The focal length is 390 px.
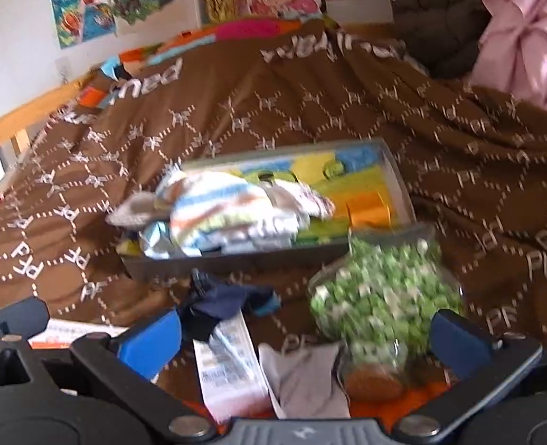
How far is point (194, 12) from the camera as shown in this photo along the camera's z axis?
1.160 metres

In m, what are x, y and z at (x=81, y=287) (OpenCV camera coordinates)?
(-0.253, 0.084, 0.466)

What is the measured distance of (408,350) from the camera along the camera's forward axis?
0.947ft

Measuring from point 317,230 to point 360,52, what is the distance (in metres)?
0.437

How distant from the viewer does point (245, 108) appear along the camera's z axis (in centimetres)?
74.1

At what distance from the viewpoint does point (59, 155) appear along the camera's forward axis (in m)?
0.716

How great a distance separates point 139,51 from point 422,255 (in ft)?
3.696

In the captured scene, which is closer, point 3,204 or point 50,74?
point 3,204

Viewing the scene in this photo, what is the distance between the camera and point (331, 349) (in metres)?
0.313

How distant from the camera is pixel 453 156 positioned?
1.689ft

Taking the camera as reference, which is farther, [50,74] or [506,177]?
[50,74]

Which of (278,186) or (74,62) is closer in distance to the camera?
(278,186)

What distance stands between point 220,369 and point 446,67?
0.796m

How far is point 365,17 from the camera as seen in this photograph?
1.136 metres

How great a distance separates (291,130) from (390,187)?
25.3 centimetres

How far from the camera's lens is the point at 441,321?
0.373 feet

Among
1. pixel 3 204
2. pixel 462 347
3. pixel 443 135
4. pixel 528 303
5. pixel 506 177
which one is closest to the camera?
pixel 462 347

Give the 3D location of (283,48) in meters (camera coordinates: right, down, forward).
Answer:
(0.018, -0.387, 0.817)

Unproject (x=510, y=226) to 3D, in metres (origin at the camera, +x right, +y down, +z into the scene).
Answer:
(0.250, 0.005, 0.361)

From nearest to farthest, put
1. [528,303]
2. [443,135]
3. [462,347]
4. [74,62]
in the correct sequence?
1. [462,347]
2. [528,303]
3. [443,135]
4. [74,62]

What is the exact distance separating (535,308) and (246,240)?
32.0 cm

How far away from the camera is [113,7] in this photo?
1149mm

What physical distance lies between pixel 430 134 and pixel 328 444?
1.884 feet
